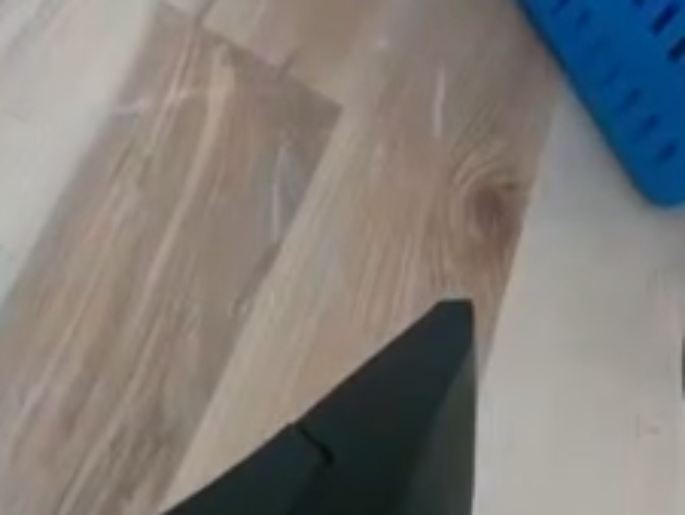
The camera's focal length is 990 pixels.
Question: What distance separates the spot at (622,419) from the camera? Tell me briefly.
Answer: The spot at (622,419) sits 0.193 meters from the camera.

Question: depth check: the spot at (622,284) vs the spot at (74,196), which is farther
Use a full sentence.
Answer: From the camera's viewpoint, the farther of the spot at (622,284) and the spot at (74,196) is the spot at (622,284).

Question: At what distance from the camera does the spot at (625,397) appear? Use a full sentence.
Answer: The estimated depth of the spot at (625,397) from the camera is 0.195 meters.

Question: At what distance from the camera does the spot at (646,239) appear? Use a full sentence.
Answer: The camera sees the spot at (646,239) at a depth of 0.217 meters.

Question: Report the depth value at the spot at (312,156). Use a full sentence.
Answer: Looking through the camera, the spot at (312,156) is about 0.191 meters away.

